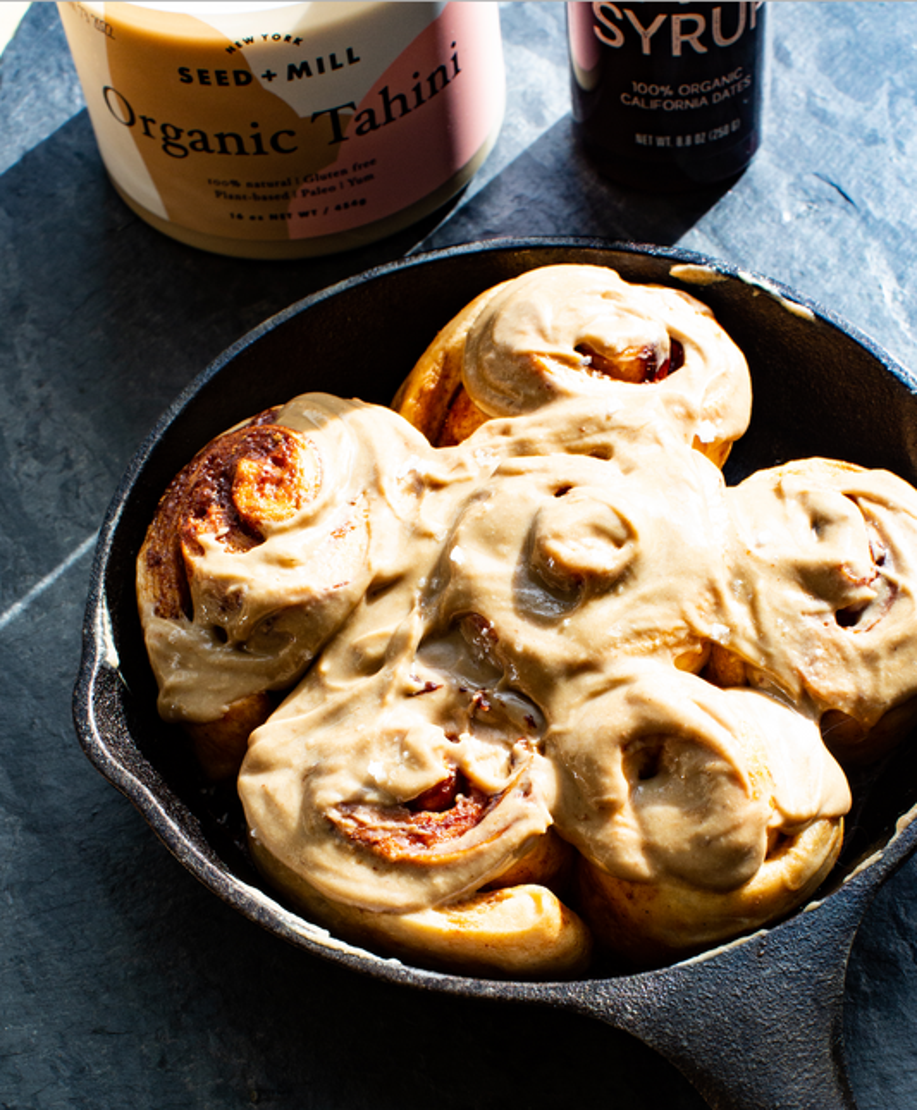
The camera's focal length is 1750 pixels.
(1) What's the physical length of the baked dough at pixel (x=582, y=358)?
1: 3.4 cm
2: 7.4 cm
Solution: 2: 7.4 cm
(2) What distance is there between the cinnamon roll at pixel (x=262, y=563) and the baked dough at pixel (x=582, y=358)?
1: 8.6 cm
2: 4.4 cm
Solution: 1: 8.6 cm
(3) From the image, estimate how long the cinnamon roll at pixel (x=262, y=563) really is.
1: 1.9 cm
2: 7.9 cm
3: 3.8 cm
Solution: 2: 7.9 cm
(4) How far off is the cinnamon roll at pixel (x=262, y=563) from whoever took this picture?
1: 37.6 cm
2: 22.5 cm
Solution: 1: 37.6 cm
